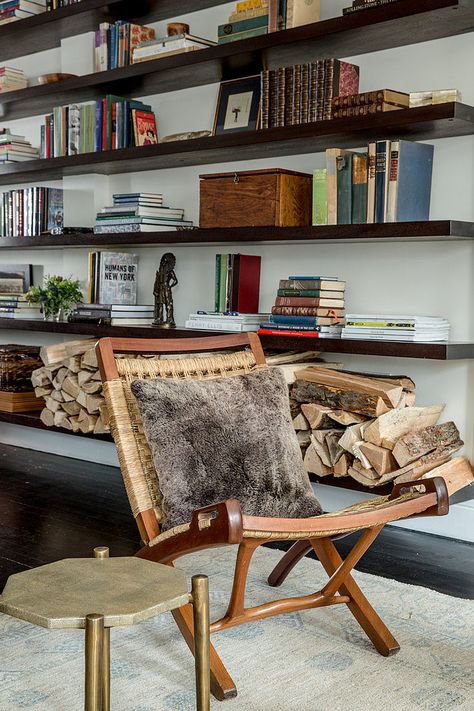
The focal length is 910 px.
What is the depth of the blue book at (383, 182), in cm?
321.1
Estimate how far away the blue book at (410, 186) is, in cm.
322.5
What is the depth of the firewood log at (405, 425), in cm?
322.9
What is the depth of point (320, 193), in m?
3.422
